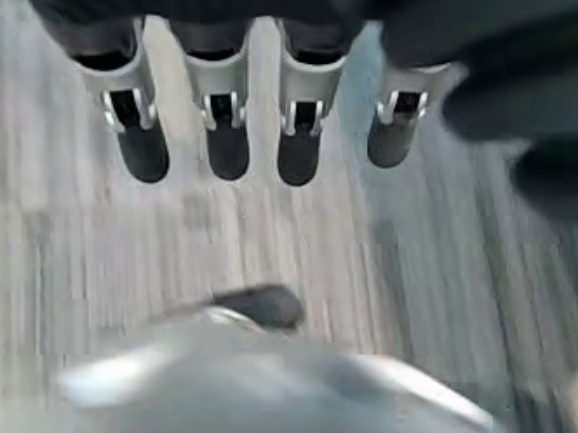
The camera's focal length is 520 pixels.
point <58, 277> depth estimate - 474 millimeters
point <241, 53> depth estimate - 138 millimeters
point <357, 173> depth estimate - 551 millimeters
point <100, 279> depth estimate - 481 millimeters
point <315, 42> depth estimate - 119 millimeters
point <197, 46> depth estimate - 125 millimeters
